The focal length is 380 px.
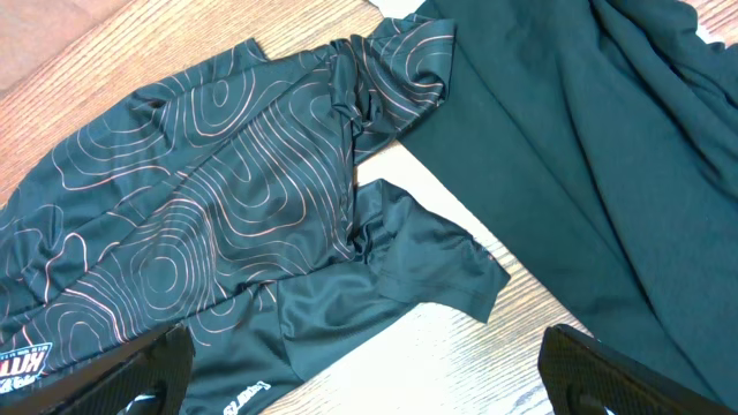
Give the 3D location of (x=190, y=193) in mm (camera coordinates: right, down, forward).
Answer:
(-175, -13, 372)

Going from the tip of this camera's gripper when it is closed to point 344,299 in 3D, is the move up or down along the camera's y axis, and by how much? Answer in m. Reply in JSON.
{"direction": "down", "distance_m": 0.047}

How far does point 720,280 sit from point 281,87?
1.257ft

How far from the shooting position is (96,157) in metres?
0.403

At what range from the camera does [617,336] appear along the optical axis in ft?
0.907

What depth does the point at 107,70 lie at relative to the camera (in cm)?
41.6

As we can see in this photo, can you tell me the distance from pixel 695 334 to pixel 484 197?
0.170 metres

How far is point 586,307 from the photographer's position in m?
0.284

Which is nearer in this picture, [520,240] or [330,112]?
[520,240]

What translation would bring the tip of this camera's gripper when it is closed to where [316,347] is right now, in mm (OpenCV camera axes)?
(-43, 90, 233)

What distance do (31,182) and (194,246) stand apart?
212 mm

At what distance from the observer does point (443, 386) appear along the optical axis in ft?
0.995

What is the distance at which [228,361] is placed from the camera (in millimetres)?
342

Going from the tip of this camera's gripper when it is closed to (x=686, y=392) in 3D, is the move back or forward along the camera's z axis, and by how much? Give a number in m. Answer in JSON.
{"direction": "back", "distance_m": 0.035}

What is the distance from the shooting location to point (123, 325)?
1.213 feet

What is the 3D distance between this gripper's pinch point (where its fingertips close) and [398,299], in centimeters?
22.9

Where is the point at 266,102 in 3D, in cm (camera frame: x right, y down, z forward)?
(-9.8, -10.3, 37.0)

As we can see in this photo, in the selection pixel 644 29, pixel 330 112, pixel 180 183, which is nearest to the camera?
pixel 644 29

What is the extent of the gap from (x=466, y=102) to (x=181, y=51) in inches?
11.99

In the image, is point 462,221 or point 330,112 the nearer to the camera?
point 462,221

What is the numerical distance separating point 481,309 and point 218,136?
0.972 ft

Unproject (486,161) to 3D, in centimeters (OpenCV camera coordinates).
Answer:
(10.1, -3.7, 31.5)

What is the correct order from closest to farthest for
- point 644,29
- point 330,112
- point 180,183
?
point 644,29
point 330,112
point 180,183

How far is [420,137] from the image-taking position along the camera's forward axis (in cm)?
33.1

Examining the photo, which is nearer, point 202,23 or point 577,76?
point 577,76

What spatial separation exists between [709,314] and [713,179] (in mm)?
93

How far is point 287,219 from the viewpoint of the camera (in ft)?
1.143
